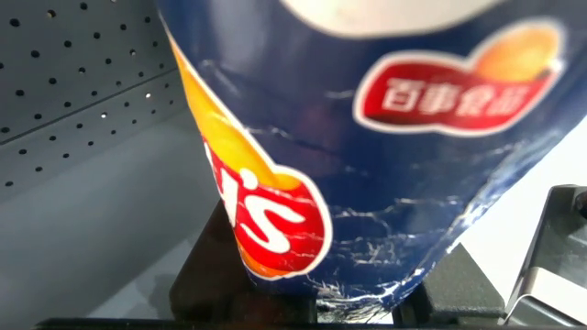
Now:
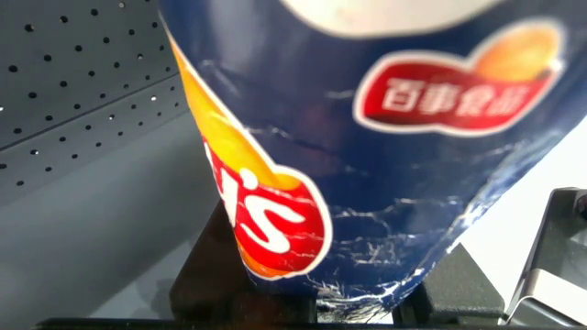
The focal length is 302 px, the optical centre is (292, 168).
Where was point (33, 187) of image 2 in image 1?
[23, 188]
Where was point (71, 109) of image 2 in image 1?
[61, 107]
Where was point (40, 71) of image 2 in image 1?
[28, 69]
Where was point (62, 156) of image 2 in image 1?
[53, 155]
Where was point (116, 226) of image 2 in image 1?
[109, 228]
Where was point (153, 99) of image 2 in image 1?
[147, 96]
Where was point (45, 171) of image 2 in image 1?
[35, 171]
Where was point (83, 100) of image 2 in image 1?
[73, 98]
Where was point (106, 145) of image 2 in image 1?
[99, 144]
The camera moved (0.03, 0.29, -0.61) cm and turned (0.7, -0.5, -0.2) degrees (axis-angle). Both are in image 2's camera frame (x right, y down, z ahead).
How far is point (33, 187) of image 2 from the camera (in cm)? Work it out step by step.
Same point in image 1: (23, 188)
Lens distortion: small
Without the rotation = (23, 188) rotated by (-0.7, 0.5, 0.2) degrees = (27, 191)
Parallax in x = 27 − 33 = -6 px, too small to triangulate
Depth by eye ≈ 28.3 cm
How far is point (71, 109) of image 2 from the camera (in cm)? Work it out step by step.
Same point in image 1: (61, 107)
Lens distortion: small
Without the rotation = (61, 107) rotated by (-0.7, 0.5, 0.2) degrees = (66, 110)
Parallax in x = 66 − 71 = -5 px, too small to triangulate
Depth by eye ≈ 28.1 cm
